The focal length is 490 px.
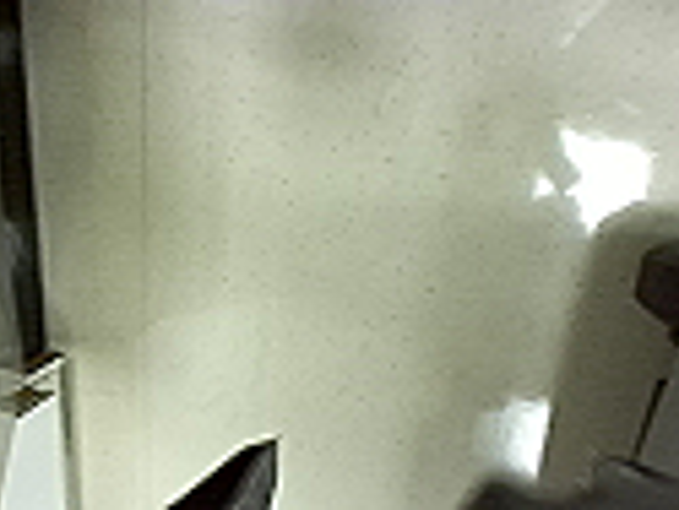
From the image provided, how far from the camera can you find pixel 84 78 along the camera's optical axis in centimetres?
71.4

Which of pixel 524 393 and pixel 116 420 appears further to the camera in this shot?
pixel 116 420

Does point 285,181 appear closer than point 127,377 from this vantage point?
Yes

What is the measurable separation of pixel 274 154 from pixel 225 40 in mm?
159

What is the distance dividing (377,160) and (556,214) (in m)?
0.237

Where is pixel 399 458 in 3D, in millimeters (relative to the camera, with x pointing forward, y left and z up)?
(755, -93, -315)

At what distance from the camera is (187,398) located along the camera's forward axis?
32.32 inches

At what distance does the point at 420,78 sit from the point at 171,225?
0.416m

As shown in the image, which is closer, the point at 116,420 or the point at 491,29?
the point at 491,29

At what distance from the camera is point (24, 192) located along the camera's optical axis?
0.779 meters

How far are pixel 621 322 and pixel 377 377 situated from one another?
33.8 cm

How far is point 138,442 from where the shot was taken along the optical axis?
87.2cm

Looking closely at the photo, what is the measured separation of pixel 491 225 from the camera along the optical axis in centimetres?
62.9

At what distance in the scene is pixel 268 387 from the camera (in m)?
0.778

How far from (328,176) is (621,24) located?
385mm

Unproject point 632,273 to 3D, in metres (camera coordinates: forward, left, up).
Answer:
(0.594, -0.363, -0.024)

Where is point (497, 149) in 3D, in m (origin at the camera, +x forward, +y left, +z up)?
(0.605, -0.196, 0.132)

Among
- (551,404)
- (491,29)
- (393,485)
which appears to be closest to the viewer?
(491,29)

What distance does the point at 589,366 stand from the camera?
64.0 centimetres

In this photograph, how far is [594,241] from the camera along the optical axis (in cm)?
60.0

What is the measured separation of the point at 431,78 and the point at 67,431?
2.812 ft

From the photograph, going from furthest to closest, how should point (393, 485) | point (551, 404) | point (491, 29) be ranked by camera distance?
point (393, 485) > point (551, 404) > point (491, 29)

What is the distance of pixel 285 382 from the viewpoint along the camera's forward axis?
2.520 feet
